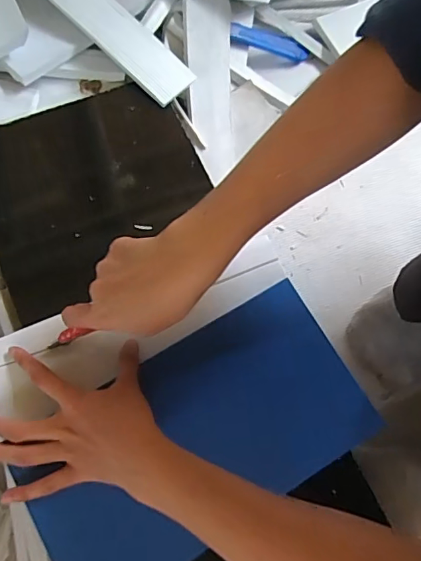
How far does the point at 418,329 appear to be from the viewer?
1.645 feet

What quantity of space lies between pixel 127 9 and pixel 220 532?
0.514m

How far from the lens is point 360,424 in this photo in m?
0.421

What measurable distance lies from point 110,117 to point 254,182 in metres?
0.256

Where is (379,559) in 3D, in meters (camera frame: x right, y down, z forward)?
(0.079, 0.131, 0.236)

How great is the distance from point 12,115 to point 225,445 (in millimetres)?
394

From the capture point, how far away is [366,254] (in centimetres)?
56.7

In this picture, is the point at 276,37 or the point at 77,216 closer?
the point at 77,216

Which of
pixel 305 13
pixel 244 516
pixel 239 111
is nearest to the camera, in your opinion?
pixel 244 516

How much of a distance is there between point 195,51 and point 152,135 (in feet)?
0.385

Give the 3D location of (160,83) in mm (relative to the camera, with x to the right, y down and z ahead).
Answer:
(-53, -210, 507)

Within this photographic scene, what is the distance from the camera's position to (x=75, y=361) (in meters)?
0.417

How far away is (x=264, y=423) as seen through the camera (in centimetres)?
41.4

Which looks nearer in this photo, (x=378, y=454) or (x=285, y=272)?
(x=378, y=454)

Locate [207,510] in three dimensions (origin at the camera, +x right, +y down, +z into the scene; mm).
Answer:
(-2, 133, 285)

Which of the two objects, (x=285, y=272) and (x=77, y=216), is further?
(x=285, y=272)

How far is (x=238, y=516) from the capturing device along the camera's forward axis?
0.272 m

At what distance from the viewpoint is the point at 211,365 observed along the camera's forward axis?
1.395 ft

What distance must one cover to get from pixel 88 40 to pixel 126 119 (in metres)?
0.103

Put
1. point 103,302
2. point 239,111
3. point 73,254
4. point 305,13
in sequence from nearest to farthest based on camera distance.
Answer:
point 103,302 → point 73,254 → point 239,111 → point 305,13

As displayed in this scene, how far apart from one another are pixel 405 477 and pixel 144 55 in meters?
0.499

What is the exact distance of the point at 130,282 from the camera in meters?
0.330

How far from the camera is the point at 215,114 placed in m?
0.542
